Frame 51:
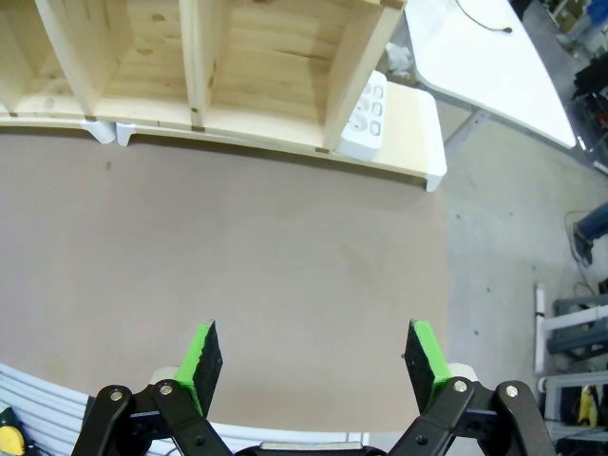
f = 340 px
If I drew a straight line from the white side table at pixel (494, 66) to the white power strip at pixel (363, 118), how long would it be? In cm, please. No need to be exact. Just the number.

65

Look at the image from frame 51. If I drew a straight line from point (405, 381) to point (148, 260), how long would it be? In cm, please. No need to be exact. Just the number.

42

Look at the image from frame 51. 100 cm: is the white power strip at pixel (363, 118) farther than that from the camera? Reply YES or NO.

NO

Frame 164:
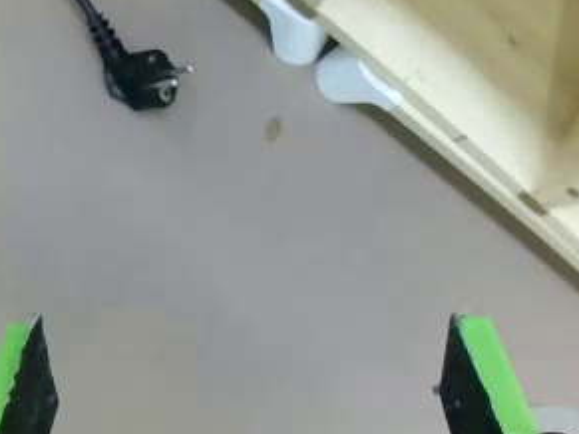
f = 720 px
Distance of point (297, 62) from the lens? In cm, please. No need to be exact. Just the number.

47

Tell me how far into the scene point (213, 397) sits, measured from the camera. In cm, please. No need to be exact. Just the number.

43

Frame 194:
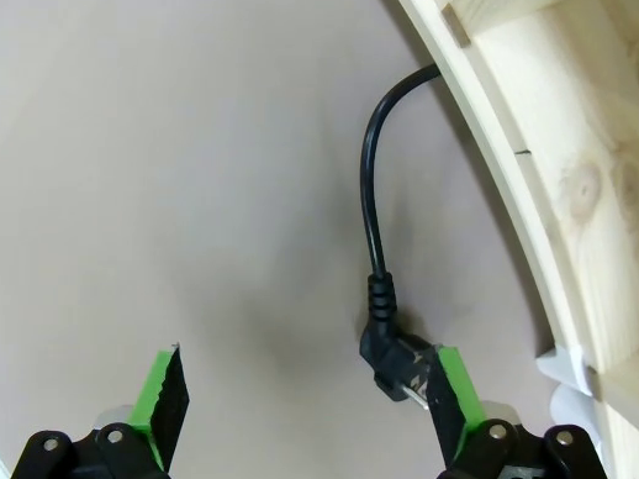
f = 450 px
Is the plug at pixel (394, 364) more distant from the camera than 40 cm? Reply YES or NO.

NO

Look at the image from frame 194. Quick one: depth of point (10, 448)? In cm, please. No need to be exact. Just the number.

26

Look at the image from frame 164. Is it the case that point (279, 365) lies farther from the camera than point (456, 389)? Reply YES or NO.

YES

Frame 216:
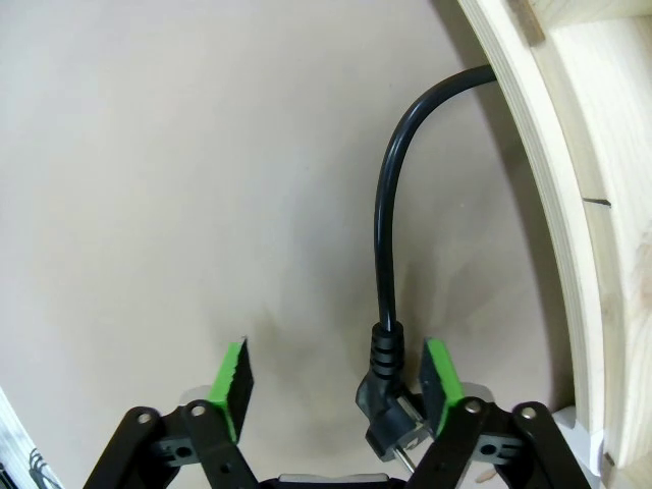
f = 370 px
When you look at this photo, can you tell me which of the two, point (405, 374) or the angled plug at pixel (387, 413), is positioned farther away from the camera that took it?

point (405, 374)

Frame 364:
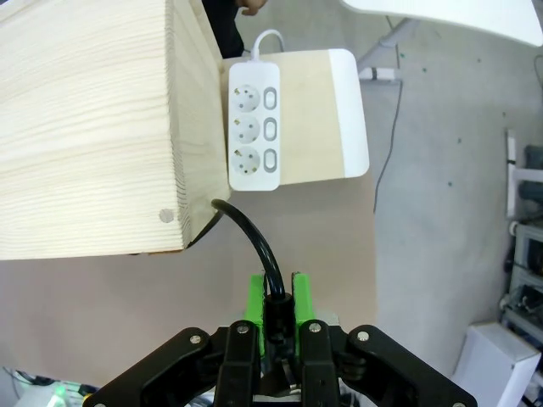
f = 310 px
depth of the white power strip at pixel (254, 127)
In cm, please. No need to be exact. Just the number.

39

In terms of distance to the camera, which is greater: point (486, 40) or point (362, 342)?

point (486, 40)

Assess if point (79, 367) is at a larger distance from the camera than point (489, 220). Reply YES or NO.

NO

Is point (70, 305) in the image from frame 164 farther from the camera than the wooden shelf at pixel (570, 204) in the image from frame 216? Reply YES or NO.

YES

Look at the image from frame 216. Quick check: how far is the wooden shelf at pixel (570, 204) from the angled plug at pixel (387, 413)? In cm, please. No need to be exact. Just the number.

11

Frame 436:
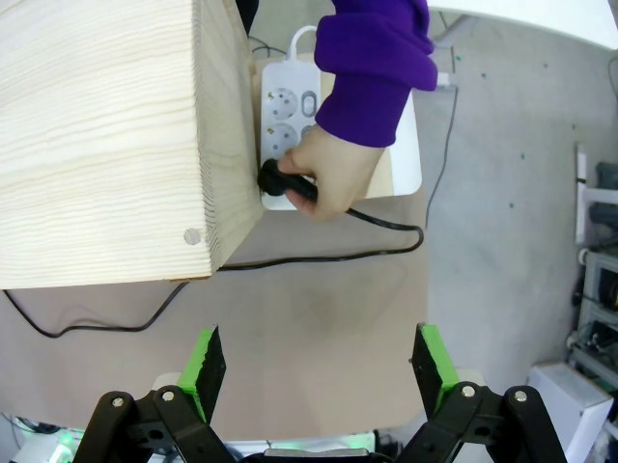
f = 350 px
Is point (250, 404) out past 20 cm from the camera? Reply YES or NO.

YES

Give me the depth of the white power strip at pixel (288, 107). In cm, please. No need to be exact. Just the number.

38

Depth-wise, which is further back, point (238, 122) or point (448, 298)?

point (448, 298)

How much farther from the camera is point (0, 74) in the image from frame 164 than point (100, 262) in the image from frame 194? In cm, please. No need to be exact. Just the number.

17

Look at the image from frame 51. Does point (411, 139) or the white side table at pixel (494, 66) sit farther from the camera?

white side table at pixel (494, 66)

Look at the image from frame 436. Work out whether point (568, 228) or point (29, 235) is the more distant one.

point (568, 228)

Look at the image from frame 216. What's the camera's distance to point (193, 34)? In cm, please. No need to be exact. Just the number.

15

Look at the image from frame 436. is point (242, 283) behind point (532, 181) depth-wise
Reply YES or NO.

NO

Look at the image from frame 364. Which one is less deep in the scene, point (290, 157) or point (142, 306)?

point (290, 157)

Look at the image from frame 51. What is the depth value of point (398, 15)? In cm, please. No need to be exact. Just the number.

27

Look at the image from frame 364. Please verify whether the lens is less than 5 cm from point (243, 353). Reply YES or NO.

NO

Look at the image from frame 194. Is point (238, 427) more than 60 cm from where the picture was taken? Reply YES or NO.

NO

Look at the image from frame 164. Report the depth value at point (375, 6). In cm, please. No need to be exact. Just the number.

41

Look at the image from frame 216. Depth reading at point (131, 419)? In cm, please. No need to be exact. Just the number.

9

